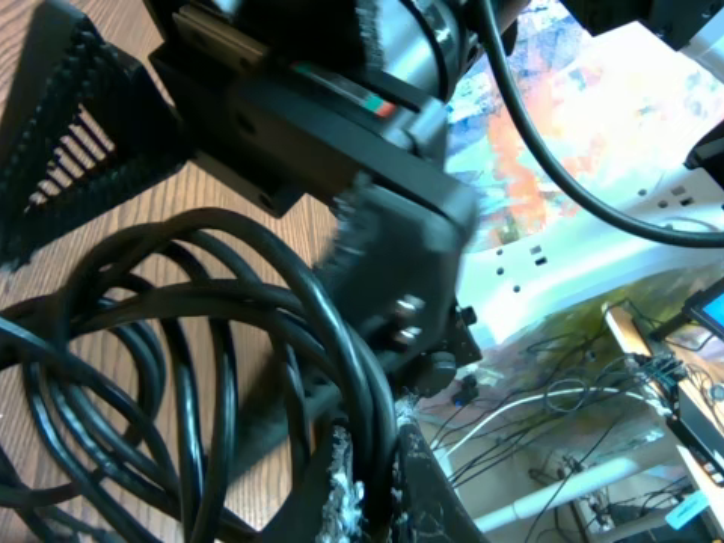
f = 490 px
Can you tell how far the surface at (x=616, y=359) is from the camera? 128.0 centimeters
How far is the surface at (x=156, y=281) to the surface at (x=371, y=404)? 33.6 centimeters
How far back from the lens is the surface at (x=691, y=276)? 130.5 centimeters
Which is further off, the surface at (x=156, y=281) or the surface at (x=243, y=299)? The surface at (x=156, y=281)
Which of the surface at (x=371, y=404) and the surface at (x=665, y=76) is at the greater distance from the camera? The surface at (x=665, y=76)
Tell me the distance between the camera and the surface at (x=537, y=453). 211.2 centimeters
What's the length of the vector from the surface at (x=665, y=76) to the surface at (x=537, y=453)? 169.9 centimeters
